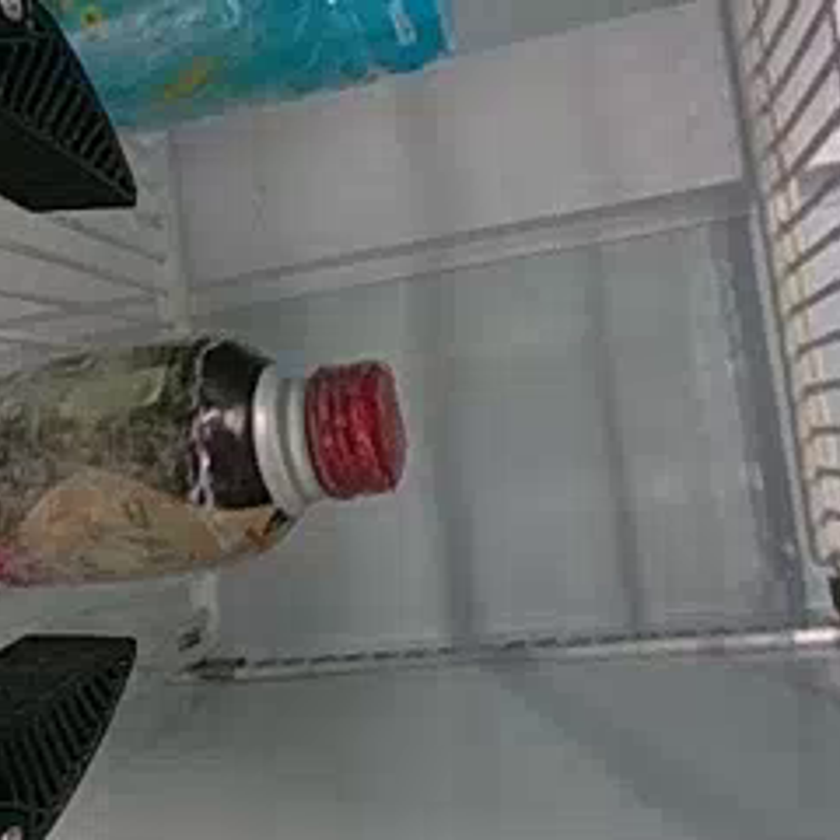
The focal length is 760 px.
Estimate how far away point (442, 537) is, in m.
0.370
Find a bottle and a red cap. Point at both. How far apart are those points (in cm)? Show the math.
Bottle: at (138, 463), depth ≈ 19.6 cm
Red cap: at (355, 411), depth ≈ 19.7 cm
Offset in the image plane ≈ 5.8 cm
Depth offset = 19.7 - 19.6 = 0.1 cm
Distance = sqrt(offset in the image plane^2 + depth offset^2) = sqrt(5.8^2 + 0.1^2) = 5.8 cm
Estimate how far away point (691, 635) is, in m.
0.305
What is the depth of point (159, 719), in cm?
29.6
